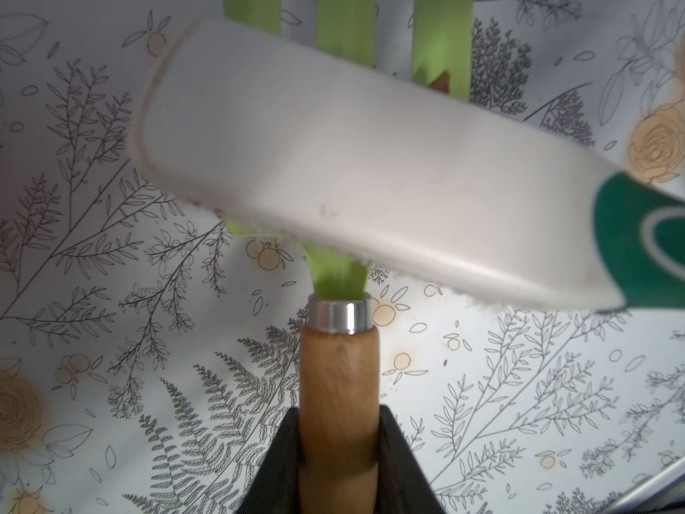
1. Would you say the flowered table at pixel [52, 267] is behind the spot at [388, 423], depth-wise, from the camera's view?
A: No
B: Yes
B: Yes
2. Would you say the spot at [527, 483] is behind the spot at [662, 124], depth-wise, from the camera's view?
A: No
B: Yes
B: Yes
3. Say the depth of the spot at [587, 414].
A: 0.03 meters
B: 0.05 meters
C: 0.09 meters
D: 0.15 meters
D: 0.15 meters
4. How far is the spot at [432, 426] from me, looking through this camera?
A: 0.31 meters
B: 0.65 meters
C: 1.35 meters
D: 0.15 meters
D: 0.15 meters
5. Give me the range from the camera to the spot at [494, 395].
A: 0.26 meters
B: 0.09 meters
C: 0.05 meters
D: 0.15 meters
D: 0.15 meters
